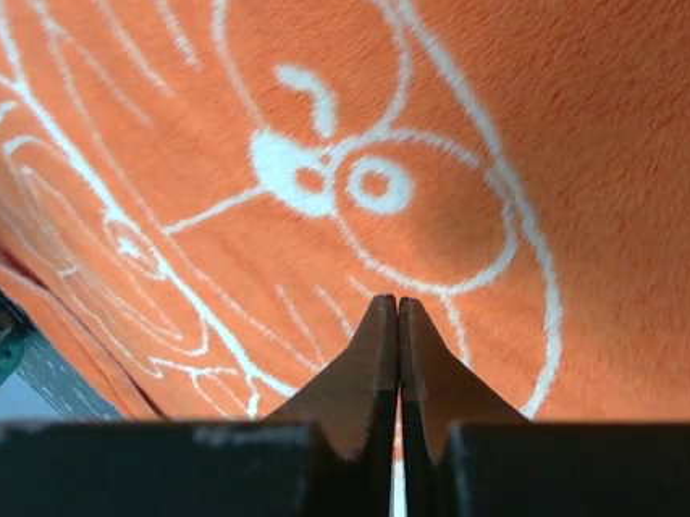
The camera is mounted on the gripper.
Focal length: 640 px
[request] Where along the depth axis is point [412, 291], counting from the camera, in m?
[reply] 0.175
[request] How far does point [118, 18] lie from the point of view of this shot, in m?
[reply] 0.176
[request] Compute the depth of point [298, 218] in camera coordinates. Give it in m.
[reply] 0.186
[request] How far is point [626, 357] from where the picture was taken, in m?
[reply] 0.139
